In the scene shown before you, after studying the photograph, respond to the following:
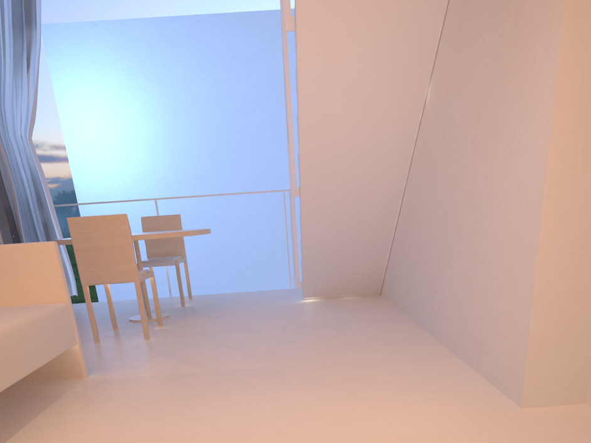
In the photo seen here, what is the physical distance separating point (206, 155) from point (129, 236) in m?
7.27

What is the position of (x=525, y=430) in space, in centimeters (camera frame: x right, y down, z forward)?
(40, 34, 83)

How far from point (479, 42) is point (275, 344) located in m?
0.89

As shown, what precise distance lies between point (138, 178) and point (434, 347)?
8.07 meters

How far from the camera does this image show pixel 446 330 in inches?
56.7

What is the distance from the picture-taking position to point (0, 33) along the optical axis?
278 cm

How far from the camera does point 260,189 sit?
9.00 meters

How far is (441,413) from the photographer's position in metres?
0.94

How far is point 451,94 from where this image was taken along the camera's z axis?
1484 mm

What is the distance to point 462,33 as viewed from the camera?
4.64 feet

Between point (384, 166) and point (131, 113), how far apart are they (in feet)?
25.1

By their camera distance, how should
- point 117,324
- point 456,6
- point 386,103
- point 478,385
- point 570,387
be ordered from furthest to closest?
point 117,324 > point 386,103 > point 456,6 > point 478,385 > point 570,387

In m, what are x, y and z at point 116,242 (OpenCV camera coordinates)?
(-0.58, 0.07, 1.82)

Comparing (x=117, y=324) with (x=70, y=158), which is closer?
(x=117, y=324)

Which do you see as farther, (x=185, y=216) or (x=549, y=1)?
(x=185, y=216)

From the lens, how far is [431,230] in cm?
163

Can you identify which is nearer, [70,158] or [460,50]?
[460,50]

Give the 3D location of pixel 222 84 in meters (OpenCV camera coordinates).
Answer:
(-1.06, -1.83, 8.98)

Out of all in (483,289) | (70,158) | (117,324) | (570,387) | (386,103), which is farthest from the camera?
(70,158)

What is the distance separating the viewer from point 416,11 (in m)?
1.54

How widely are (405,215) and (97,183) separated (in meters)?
7.78

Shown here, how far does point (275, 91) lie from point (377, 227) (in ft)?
23.4

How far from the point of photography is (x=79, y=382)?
52.5 inches
